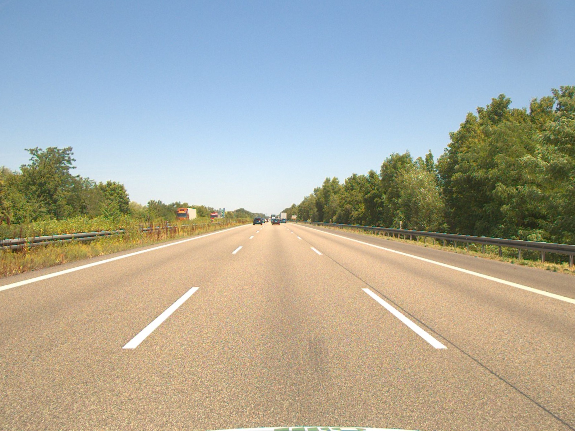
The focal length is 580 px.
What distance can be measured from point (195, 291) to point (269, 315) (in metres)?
3.46

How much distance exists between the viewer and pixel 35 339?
7.44 metres

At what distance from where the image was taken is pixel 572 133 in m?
22.6

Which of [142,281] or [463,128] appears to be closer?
[142,281]

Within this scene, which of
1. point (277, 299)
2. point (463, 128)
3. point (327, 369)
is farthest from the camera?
point (463, 128)

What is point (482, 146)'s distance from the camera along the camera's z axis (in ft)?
120

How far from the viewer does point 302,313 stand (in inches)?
373

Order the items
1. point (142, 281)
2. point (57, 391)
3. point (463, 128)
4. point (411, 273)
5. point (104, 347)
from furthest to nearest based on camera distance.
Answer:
1. point (463, 128)
2. point (411, 273)
3. point (142, 281)
4. point (104, 347)
5. point (57, 391)

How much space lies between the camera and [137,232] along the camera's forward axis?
33.0 m

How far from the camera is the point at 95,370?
590 centimetres

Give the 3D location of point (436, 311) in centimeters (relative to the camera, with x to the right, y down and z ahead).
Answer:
(257, 158, 1003)

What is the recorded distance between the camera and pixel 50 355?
6512mm

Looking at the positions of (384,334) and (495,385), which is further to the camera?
(384,334)

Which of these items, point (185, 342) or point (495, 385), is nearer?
point (495, 385)

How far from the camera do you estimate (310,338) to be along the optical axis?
7.48 m

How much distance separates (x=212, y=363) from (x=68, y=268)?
492 inches

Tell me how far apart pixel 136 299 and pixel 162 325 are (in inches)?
122

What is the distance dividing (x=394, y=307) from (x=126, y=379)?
5763mm

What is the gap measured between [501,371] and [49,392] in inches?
171

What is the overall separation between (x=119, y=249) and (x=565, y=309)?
19.3m

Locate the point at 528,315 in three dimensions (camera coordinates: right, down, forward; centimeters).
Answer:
(396, 157, 955)

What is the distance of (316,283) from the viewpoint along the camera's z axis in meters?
14.0

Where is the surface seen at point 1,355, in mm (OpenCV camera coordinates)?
(-3215, 1495, 6546)
